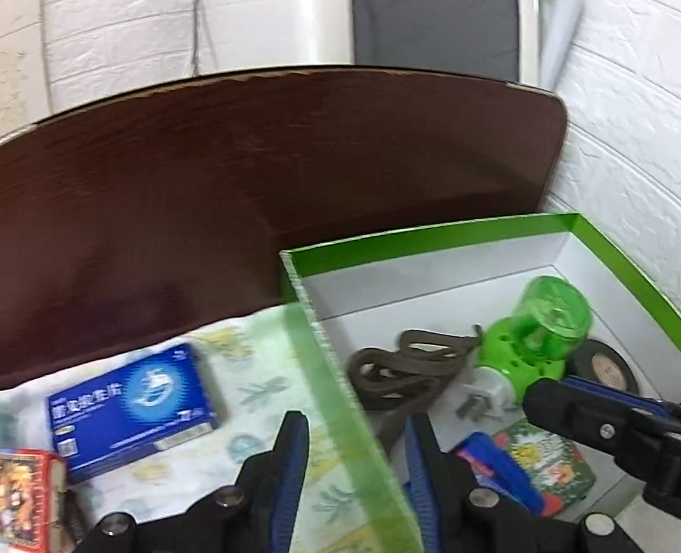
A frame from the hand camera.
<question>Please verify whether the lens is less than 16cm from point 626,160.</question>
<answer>no</answer>
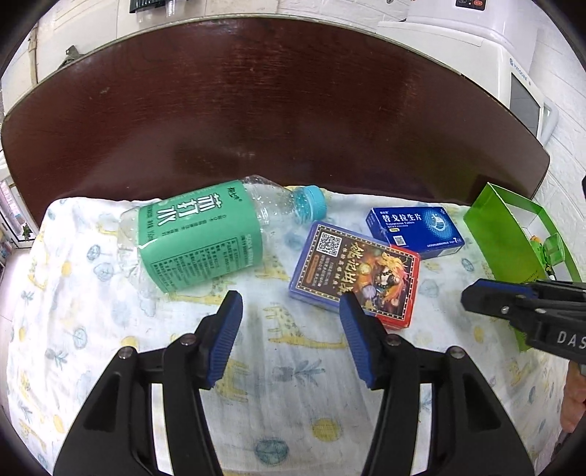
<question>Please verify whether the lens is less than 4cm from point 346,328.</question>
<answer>no</answer>
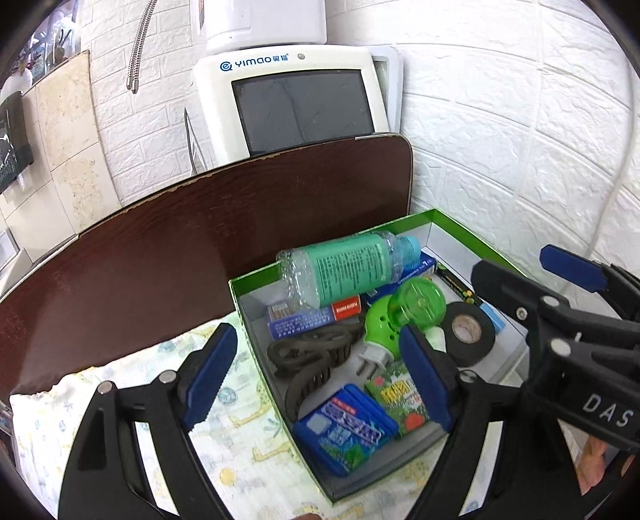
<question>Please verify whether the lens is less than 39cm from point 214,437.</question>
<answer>yes</answer>
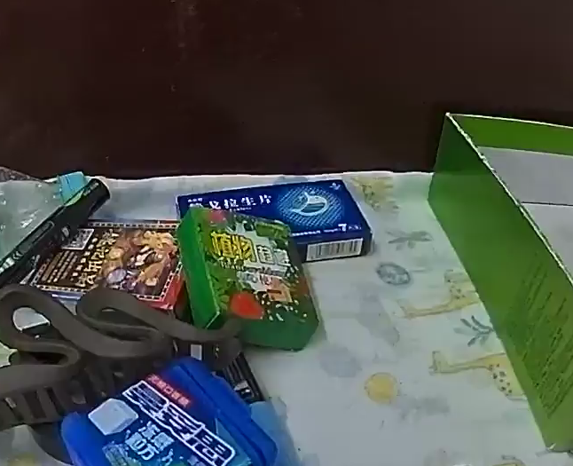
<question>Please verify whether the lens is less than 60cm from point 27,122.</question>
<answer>yes</answer>
